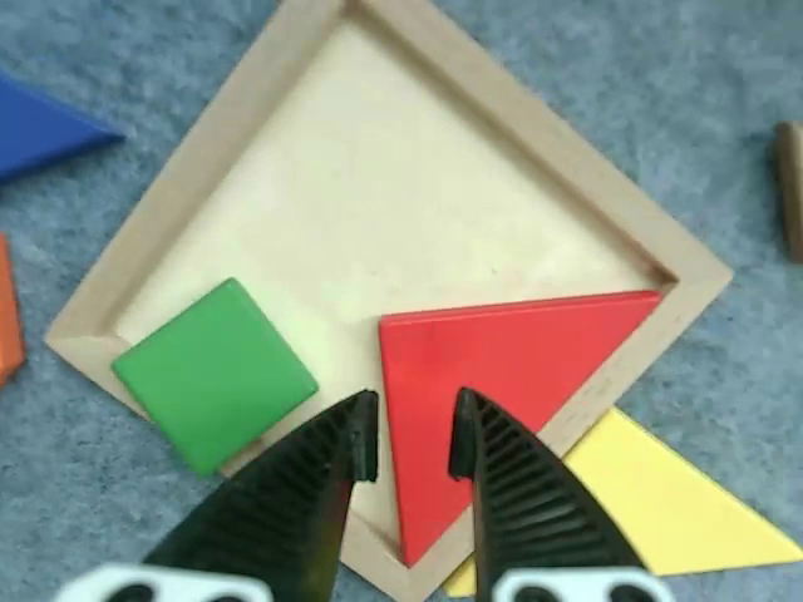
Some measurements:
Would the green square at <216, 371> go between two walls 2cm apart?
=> nope
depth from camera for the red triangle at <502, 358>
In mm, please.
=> 139mm
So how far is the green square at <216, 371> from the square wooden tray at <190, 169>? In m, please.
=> 0.048m
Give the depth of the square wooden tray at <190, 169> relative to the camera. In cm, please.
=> 13.4cm
